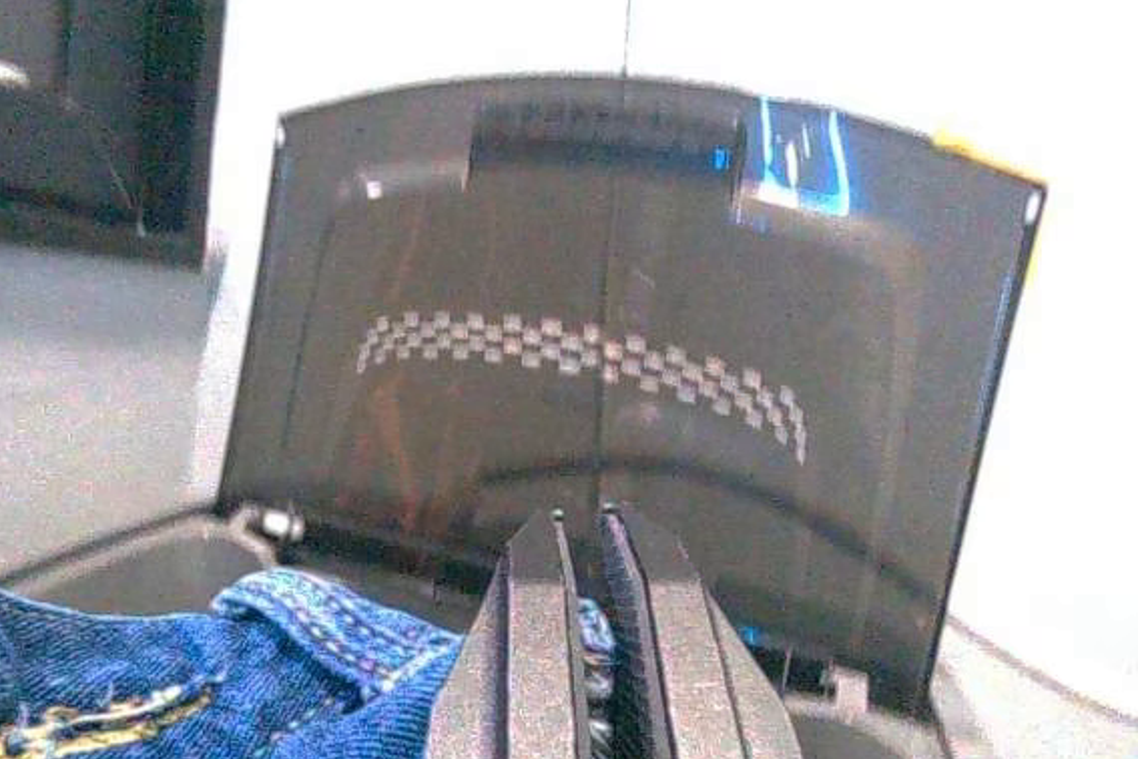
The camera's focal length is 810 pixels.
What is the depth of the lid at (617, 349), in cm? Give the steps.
Real size ≈ 41.4 cm
Edge pixels: (261, 265), (982, 436)
Size in the image = sqrt((982 - 261)^2 + (436 - 265)^2) = 741 px
Distance from the camera = focal length * real size / size in the image = 810 * 41.4 / 741 = 45.3 cm
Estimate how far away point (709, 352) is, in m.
0.425
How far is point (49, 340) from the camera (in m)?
0.567
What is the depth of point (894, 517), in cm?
38.8
